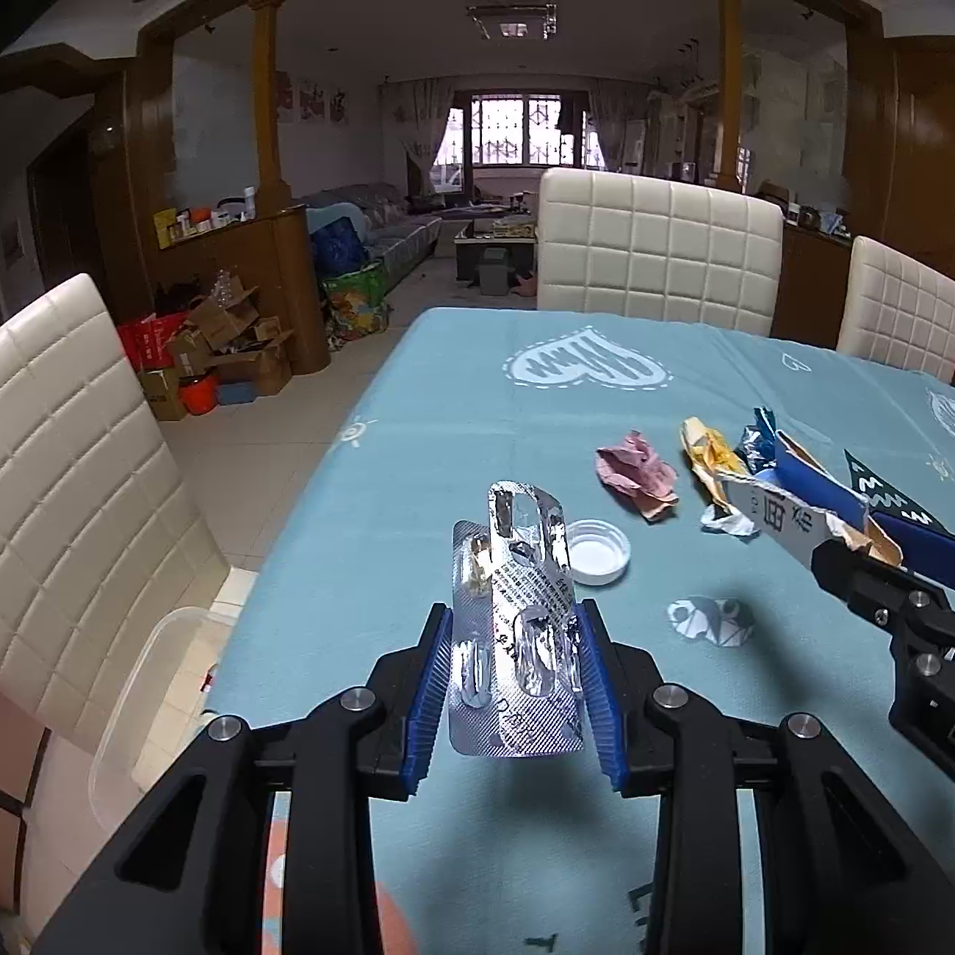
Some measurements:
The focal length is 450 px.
<question>Do you know how wide the silver blister pack near x=515, y=628 is? I need it in inches. A rough figure will do. Format: JSON</question>
<answer>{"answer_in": 1}</answer>
